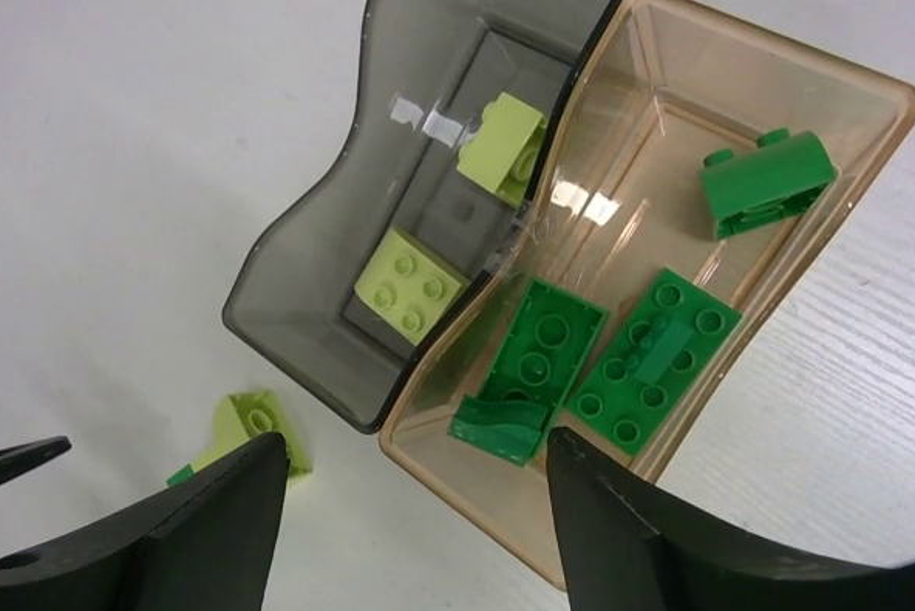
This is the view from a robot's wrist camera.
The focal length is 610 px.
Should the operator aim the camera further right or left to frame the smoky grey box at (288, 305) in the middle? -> left
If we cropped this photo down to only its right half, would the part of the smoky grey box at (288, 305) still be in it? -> no
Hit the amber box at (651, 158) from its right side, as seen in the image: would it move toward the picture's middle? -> yes
